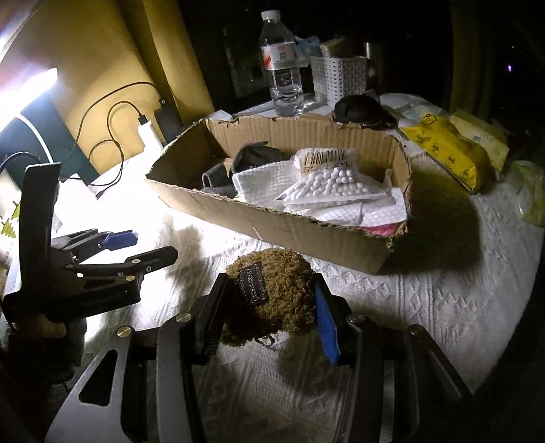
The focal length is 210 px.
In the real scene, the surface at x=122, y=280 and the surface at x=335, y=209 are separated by 16.4cm, point to point.
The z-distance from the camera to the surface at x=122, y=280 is 11.7cm.
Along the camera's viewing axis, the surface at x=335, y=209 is 15.1cm out.
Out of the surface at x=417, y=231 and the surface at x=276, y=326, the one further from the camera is the surface at x=417, y=231.
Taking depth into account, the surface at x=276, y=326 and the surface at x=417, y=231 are 17.9cm apart.
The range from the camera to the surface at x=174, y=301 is 17.8cm.
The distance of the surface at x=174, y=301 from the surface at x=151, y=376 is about 8.1cm.
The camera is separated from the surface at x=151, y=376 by 12.8cm.
